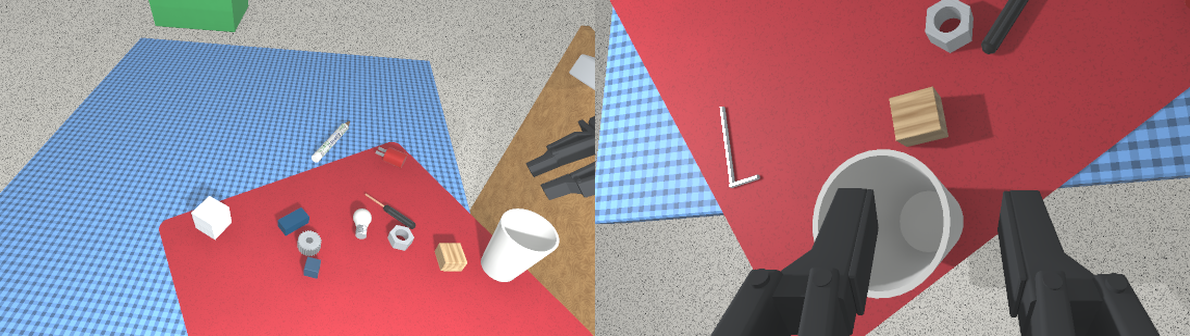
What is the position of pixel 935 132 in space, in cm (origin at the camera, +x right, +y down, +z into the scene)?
(3.1, -2.4, 26.0)

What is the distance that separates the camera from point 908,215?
27.4 cm

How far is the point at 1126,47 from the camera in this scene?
0.240 meters

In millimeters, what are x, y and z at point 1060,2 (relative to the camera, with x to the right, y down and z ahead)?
(122, -120, 259)

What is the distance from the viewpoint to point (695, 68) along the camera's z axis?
14.49 inches

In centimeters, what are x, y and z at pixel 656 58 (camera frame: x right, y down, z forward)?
(-21.9, -10.3, 38.6)

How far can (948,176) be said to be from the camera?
0.892 feet

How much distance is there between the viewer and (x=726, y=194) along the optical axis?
1.102 feet

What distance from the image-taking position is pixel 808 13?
334 mm

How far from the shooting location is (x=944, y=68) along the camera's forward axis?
28.4cm

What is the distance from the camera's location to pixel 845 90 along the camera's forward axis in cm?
31.1

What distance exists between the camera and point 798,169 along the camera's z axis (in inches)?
12.43
